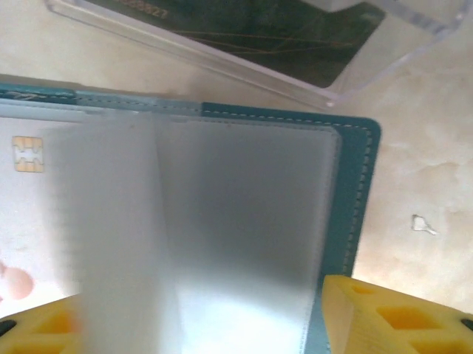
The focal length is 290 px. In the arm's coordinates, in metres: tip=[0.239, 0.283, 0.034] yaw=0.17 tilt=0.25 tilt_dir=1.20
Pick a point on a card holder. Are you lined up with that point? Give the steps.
Card holder: pixel (355, 184)
Spot straight below the gripper: (233, 267)
Gap right in the picture ≈ 0.045 m
Gap up in the picture ≈ 0.030 m
Picture right, in the arm's axes = (cos(yaw), sin(yaw)) = (cos(0.17), sin(0.17)) = (0.986, 0.169)
Picture up, in the arm's axes = (-sin(yaw), cos(yaw)) = (-0.169, 0.986)
Move = gap right × picture right + gap up × picture up = 0.045 × (0.986, 0.169) + 0.030 × (-0.169, 0.986) = (0.039, 0.037) m
New position = tip + move = (0.239, 0.283) + (0.039, 0.037) = (0.278, 0.320) m
Distance to move = √(0.039² + 0.037²) = 0.054 m
Lined up (within 0.02 m)? 0.054 ≥ 0.02, so no
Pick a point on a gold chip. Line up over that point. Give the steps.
Gold chip: pixel (28, 153)
Spot straight below the gripper: (233, 267)
Gap right in the picture ≈ -0.066 m
Gap up in the picture ≈ 0.043 m
Picture right, in the arm's axes = (cos(yaw), sin(yaw)) = (cos(0.17), sin(0.17)) = (0.986, 0.169)
Picture up, in the arm's axes = (-sin(yaw), cos(yaw)) = (-0.169, 0.986)
Move = gap right × picture right + gap up × picture up = -0.066 × (0.986, 0.169) + 0.043 × (-0.169, 0.986) = (-0.072, 0.031) m
New position = tip + move = (0.239, 0.283) + (-0.072, 0.031) = (0.167, 0.314) m
Distance to move = √((-0.072)² + 0.031²) = 0.078 m
Lined up before the move (within 0.02 m)? 0.078 ≥ 0.02, so no
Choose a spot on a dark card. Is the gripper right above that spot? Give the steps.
Dark card: pixel (295, 29)
Spot straight below the gripper: (233, 267)
Gap right in the picture ≈ 0.023 m
Gap up in the picture ≈ 0.083 m
Picture right, in the arm's axes = (cos(yaw), sin(yaw)) = (cos(0.17), sin(0.17)) = (0.986, 0.169)
Picture up, in the arm's axes = (-sin(yaw), cos(yaw)) = (-0.169, 0.986)
Move = gap right × picture right + gap up × picture up = 0.023 × (0.986, 0.169) + 0.083 × (-0.169, 0.986) = (0.009, 0.086) m
New position = tip + move = (0.239, 0.283) + (0.009, 0.086) = (0.248, 0.369) m
Distance to move = √(0.009² + 0.086²) = 0.086 m
Lined up (within 0.02 m)? 0.086 ≥ 0.02, so no
